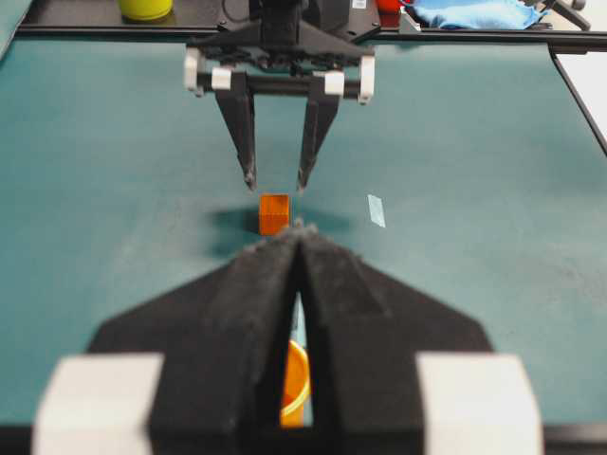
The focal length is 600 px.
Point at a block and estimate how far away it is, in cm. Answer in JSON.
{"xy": [273, 211], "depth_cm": 51.3}
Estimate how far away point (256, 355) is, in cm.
6.7
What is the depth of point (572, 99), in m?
0.710
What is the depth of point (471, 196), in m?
0.572
